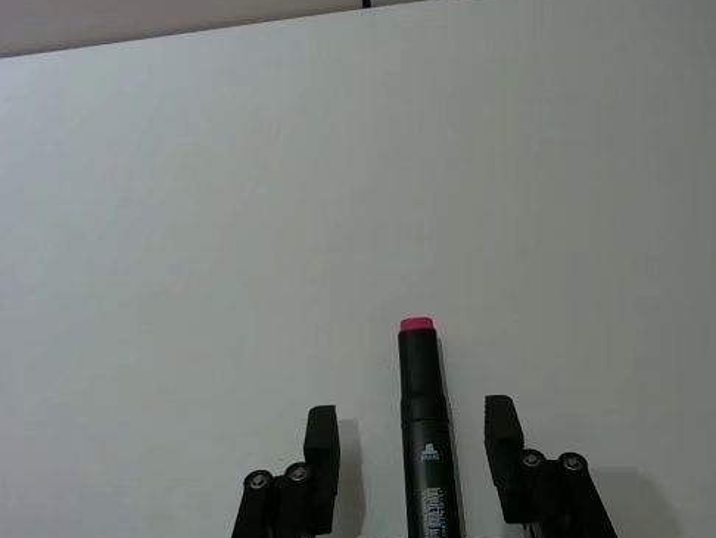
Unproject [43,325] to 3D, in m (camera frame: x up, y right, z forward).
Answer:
(-0.022, -0.124, 0.238)

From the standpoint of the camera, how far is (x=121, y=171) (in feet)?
0.91

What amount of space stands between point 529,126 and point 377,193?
0.08m

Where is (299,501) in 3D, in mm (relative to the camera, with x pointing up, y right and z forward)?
(-56, -14, 142)

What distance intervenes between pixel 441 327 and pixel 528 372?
0.116 ft

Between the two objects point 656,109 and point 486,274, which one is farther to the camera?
point 656,109

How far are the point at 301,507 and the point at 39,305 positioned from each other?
0.16 metres

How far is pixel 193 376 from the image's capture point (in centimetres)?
22.0

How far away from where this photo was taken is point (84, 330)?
0.23 metres

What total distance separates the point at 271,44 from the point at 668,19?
0.21 m

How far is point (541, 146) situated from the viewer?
258 millimetres

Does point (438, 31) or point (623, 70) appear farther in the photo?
point (438, 31)

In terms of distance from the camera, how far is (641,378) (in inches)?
7.87

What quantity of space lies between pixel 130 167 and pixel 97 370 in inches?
4.01

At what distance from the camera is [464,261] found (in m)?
0.23

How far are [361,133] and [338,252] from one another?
0.219 ft

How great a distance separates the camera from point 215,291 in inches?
9.33

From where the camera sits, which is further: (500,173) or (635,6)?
(635,6)

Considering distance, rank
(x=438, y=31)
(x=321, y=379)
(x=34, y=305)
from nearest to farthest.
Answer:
(x=321, y=379)
(x=34, y=305)
(x=438, y=31)

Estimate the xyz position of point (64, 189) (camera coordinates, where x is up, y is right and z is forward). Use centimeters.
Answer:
(3.7, -13.6, 27.7)

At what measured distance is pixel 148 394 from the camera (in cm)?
21.8

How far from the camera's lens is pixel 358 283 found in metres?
0.23

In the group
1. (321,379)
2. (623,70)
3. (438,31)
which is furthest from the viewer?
(438,31)
